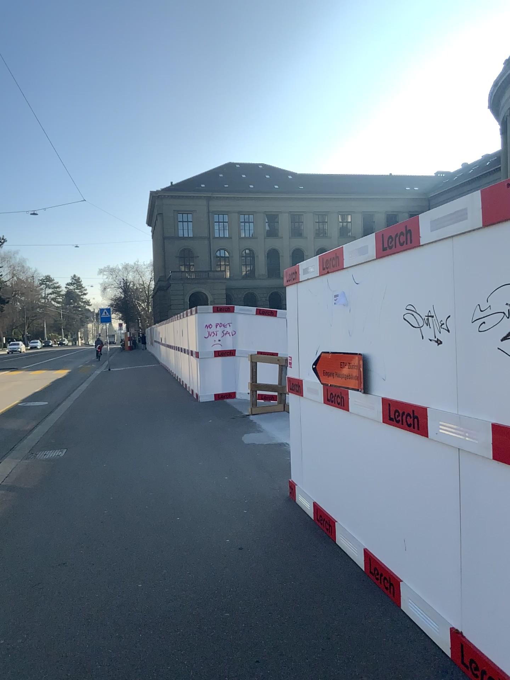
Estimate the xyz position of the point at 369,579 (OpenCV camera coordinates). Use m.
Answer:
(0.68, 1.46, 3.34)

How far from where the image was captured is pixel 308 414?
15.5ft

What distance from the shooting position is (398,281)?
3051 millimetres

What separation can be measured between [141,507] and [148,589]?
4.83ft

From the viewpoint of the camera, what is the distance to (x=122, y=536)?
167 inches

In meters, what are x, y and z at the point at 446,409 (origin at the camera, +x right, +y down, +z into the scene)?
(0.89, 0.35, 2.62)

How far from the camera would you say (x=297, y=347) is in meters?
4.82

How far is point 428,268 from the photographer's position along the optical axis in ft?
9.01

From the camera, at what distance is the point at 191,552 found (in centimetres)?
392

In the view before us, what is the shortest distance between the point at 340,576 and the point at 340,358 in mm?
1380

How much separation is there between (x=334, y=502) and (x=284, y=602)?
3.76 feet

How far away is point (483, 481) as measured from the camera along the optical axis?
234cm

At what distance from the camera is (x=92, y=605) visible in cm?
324

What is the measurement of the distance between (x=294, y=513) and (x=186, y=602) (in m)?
1.63

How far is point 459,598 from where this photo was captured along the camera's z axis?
251 centimetres

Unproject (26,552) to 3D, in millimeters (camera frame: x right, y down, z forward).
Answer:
(-1625, 1572, 4035)

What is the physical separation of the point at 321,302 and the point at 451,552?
2.30 meters

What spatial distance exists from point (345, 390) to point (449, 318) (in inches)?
52.8
